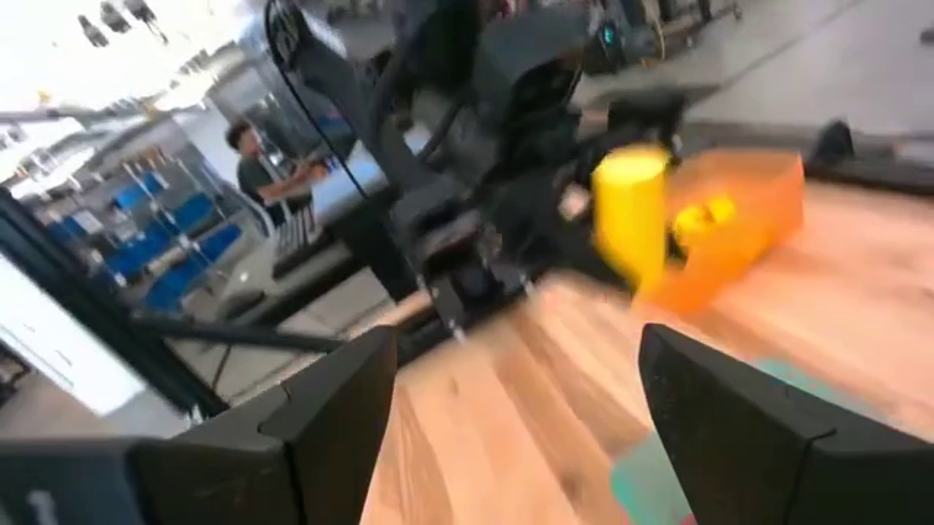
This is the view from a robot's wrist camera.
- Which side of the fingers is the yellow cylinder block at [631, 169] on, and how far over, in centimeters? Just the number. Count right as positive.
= 6.8
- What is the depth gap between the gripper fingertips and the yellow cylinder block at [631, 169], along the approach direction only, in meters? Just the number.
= 0.146
